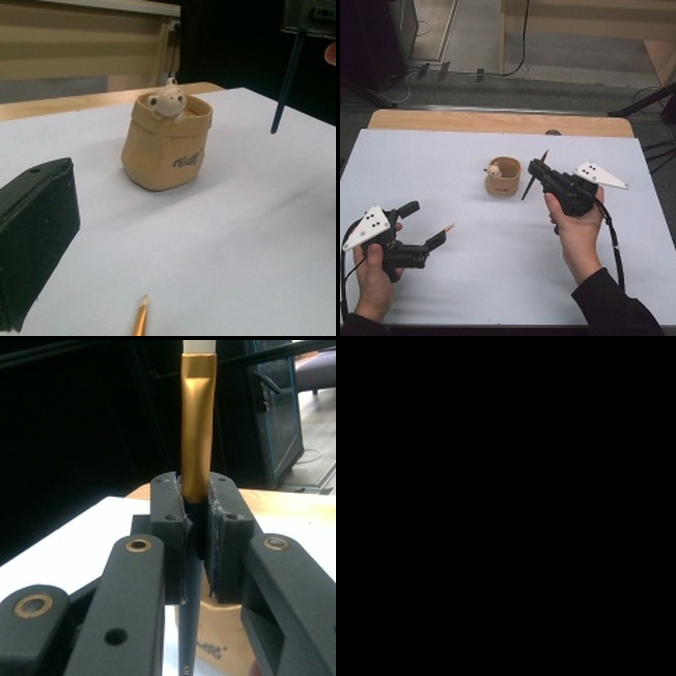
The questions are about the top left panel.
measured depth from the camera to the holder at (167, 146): 0.27 m.
